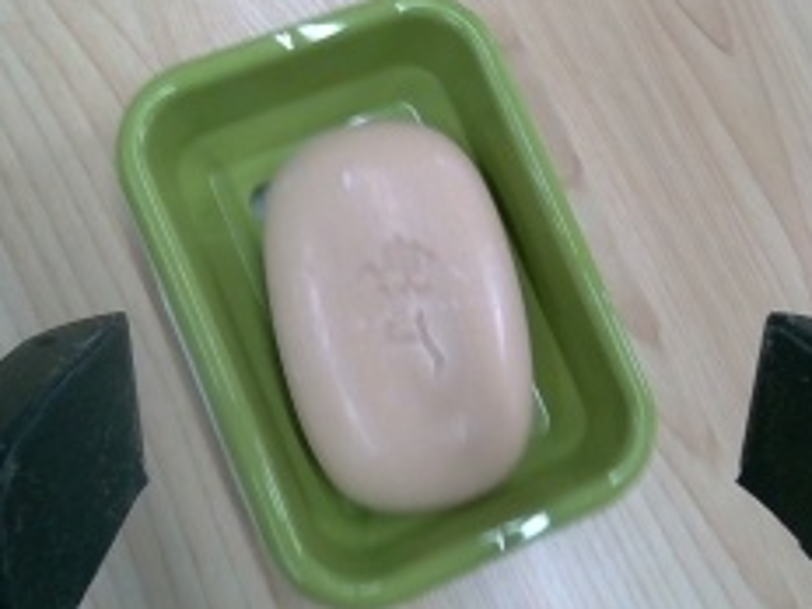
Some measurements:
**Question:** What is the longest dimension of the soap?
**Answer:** 90 mm

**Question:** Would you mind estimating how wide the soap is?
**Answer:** 55 mm

